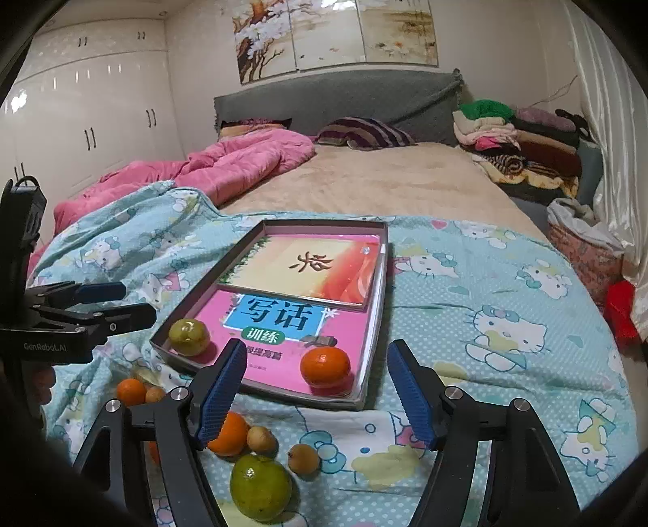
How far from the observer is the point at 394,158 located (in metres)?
1.00

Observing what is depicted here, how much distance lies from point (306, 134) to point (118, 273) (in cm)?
187.6

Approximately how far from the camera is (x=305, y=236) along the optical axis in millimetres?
422

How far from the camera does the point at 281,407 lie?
0.17 meters

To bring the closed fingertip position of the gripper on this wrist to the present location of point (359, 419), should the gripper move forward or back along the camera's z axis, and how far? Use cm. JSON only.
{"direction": "forward", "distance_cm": 2.4}

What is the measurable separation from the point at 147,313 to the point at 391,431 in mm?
191

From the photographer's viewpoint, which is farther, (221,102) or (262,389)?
(221,102)

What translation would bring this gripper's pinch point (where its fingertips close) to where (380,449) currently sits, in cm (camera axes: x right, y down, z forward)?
(4.1, 8.1, 0.9)

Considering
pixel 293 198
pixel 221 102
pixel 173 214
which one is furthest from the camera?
pixel 221 102

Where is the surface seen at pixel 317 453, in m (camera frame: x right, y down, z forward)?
(-0.002, 0.124, 0.145)

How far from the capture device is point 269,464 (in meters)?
0.13

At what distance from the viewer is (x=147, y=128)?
181.3 centimetres

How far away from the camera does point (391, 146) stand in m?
1.27

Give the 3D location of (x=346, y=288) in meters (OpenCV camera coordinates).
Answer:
(0.032, 0.013, 0.292)

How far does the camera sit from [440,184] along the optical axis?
64.3 centimetres

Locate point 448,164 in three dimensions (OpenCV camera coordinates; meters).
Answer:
(0.551, -0.483, 0.885)

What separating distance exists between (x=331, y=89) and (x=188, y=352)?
2.08 m

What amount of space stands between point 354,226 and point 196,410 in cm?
37.1

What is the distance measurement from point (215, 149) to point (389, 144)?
985mm

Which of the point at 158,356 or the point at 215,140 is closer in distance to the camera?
the point at 158,356

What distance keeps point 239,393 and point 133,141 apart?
2775 mm

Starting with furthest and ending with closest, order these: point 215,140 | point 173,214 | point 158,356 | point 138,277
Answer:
1. point 215,140
2. point 173,214
3. point 138,277
4. point 158,356

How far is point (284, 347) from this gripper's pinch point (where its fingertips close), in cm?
12.3

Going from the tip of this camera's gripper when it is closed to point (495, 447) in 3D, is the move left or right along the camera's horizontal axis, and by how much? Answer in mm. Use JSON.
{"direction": "right", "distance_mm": 62}

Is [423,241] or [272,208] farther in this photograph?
[272,208]

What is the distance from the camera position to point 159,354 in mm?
227

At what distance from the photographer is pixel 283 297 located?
0.979 feet
